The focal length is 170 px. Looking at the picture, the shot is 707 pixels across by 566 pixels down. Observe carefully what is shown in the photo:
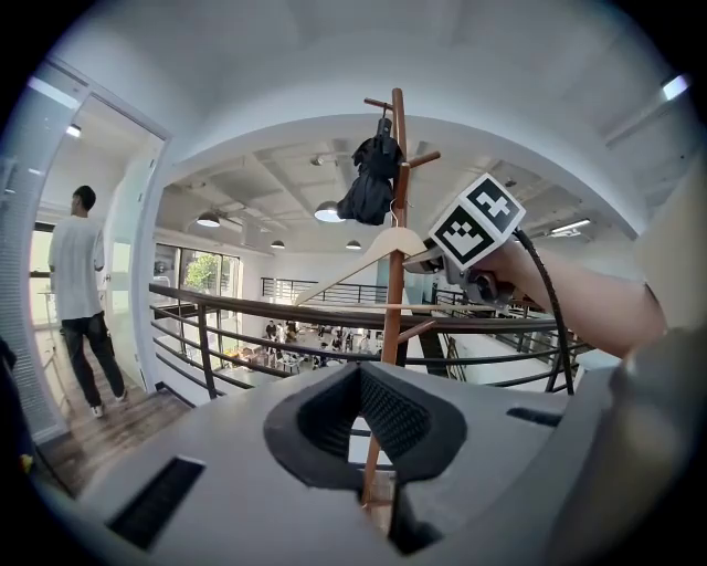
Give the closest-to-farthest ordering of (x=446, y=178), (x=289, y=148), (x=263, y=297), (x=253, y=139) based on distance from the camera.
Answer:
(x=253, y=139) → (x=289, y=148) → (x=446, y=178) → (x=263, y=297)

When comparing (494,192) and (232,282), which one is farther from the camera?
(232,282)

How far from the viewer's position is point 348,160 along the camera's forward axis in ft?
9.04

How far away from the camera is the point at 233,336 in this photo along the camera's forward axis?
37.77 inches

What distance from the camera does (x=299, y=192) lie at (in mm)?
3978

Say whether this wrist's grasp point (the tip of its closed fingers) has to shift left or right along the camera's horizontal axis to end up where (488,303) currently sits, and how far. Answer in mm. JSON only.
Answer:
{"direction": "right", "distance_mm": 199}

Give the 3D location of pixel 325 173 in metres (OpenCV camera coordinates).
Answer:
(-0.656, -2.398, 3.266)

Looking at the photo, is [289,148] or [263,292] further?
[263,292]

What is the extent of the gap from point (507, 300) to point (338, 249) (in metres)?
5.90

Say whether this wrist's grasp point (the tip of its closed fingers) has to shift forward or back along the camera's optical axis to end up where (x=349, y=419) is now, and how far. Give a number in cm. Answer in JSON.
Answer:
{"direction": "back", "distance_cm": 2.1}

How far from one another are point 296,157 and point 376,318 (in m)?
3.44

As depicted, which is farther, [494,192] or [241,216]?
[241,216]

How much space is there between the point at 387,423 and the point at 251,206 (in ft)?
19.00

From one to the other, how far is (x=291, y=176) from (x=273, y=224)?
103.31 inches

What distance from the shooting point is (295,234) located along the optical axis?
5.85 metres

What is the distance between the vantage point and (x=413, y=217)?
5.17m

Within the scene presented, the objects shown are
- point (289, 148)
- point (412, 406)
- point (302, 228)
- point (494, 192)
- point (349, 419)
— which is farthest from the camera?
point (302, 228)

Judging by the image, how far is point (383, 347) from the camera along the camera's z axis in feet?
1.15

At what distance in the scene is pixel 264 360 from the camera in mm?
5865

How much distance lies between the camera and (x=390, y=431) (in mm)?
73

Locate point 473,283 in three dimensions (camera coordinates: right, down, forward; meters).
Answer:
(0.174, 0.003, 0.216)

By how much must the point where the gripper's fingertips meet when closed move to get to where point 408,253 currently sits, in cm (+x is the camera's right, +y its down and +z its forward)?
(9.5, -10.8, 20.2)

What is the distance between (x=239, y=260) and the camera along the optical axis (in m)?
6.16

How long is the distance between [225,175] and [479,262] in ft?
15.77

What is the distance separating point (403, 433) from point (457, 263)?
191mm

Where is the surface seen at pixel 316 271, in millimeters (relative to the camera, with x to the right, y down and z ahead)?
(-1502, -405, 6372)

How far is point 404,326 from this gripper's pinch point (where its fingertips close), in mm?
756
